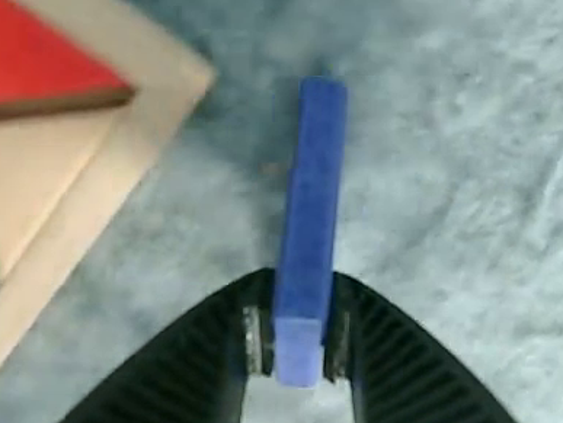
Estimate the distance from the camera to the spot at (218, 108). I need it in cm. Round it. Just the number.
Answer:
13
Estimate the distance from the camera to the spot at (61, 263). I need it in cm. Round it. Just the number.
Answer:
14
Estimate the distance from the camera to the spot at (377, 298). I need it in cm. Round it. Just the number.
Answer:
12
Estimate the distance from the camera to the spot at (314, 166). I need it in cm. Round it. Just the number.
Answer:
12
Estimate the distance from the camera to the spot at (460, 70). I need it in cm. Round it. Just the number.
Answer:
13
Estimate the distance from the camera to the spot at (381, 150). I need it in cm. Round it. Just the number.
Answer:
13
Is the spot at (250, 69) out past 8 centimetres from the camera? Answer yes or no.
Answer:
Yes.
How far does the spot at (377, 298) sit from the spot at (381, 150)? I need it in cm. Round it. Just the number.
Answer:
3
